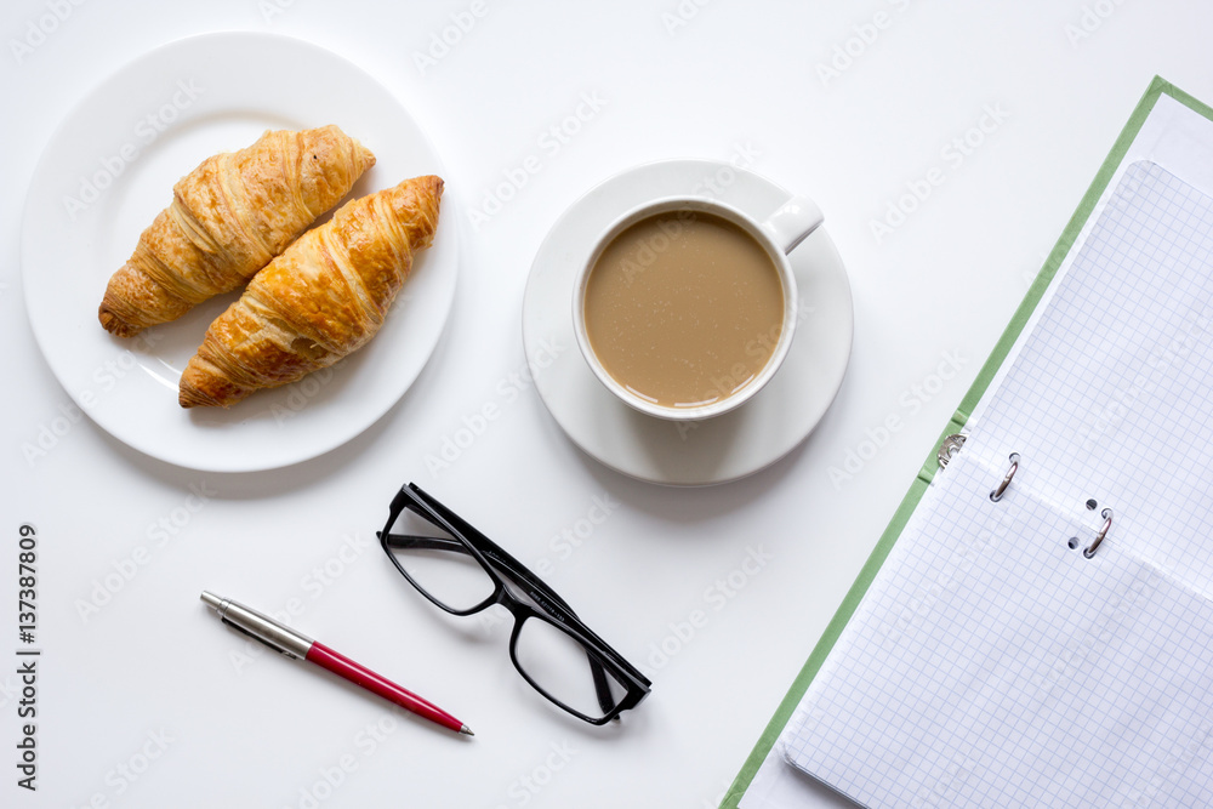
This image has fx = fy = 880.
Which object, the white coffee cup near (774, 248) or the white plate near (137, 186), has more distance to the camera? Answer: the white plate
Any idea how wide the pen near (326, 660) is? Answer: around 0.9 centimetres
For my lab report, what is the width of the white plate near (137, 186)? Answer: around 18.4 centimetres
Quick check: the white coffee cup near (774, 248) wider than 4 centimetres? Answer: yes
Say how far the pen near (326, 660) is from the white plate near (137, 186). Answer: around 22.1 centimetres
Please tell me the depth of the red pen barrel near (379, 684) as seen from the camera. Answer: around 38.7 centimetres
